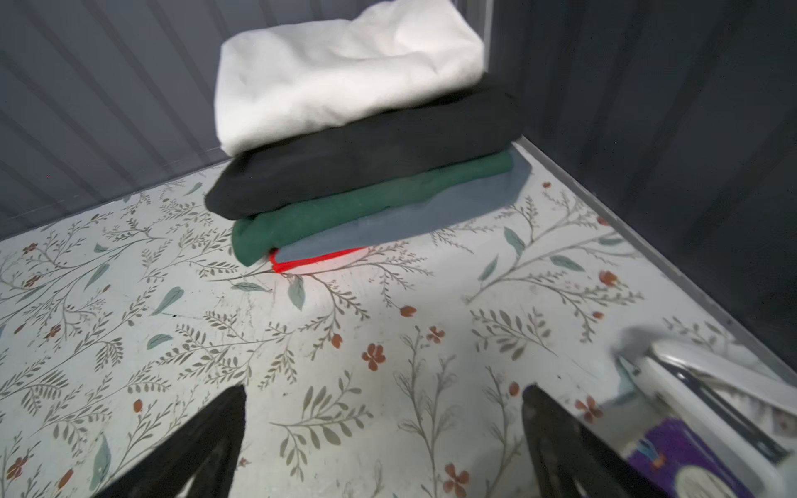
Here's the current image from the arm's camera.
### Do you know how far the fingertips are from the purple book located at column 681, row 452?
141 mm in a straight line.

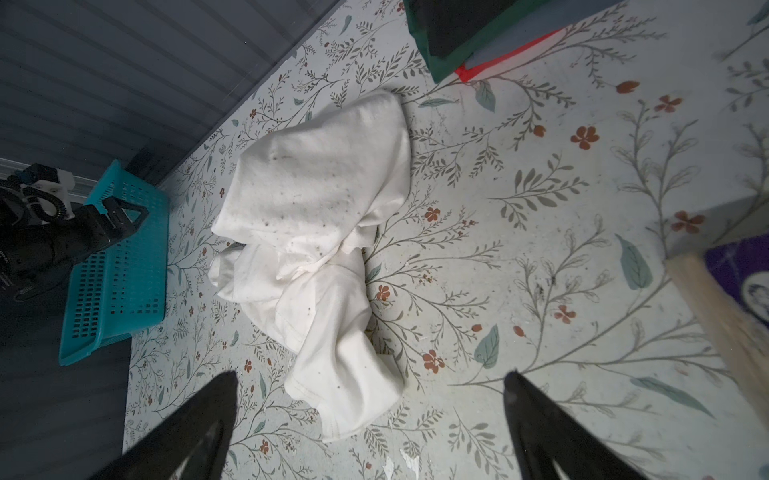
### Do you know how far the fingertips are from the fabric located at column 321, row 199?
187 mm in a straight line.

